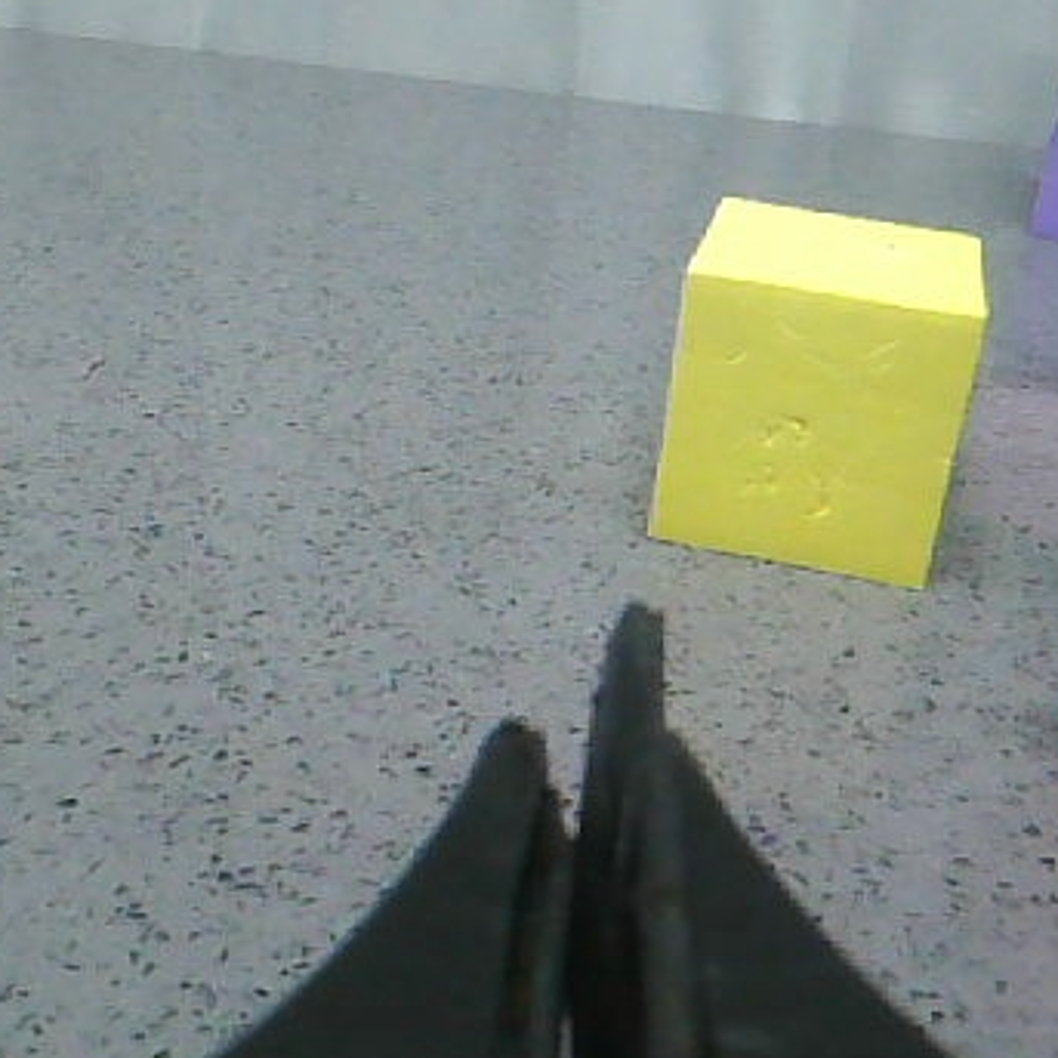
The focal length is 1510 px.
Query: Verify: width of the yellow cube > 12 cm?
Result: No
Query: How far away does the yellow cube sit from the point where this was shot in centimeters? Round it.
Result: Roughly 31 cm from the viewpoint.
